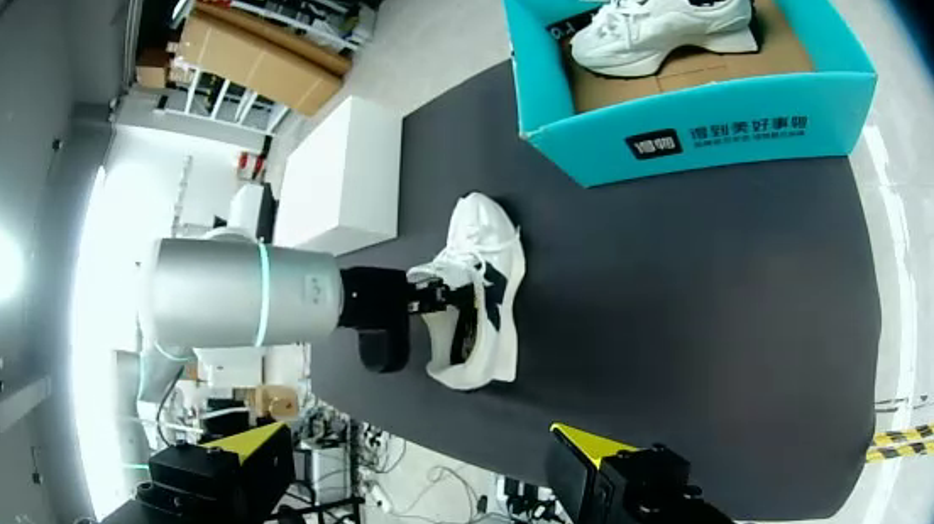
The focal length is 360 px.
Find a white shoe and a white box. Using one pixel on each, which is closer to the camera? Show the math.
White shoe: pixel (474, 340), depth ≈ 49.7 cm
White box: pixel (342, 174), depth ≈ 64.4 cm
Comparison: 49.7 < 64.4
Closer to the camera: white shoe
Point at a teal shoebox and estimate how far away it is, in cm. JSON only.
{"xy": [703, 117], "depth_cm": 21.5}
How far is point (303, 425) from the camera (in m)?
2.34
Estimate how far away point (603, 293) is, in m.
0.41
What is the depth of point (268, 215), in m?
1.75
